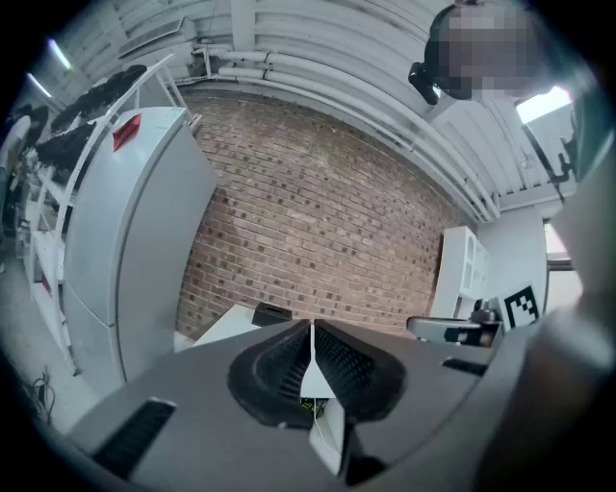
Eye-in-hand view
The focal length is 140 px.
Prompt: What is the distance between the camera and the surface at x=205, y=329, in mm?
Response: 802 millimeters

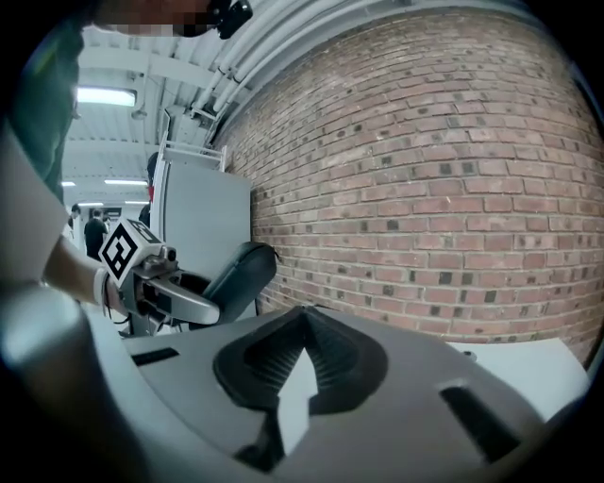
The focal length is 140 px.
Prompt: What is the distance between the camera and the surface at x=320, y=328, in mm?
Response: 84 millimeters

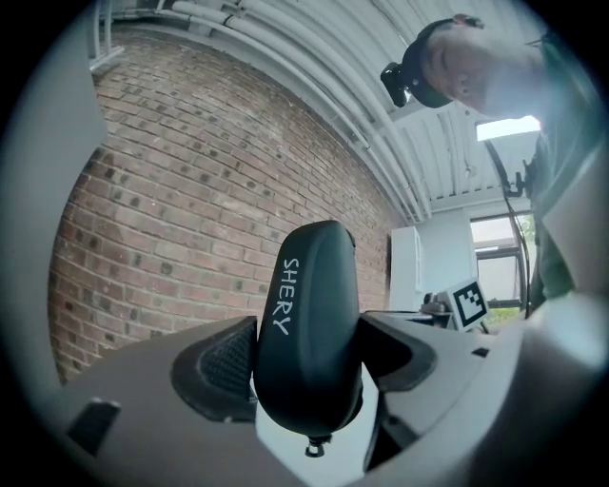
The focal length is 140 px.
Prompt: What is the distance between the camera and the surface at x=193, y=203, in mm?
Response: 423 millimeters

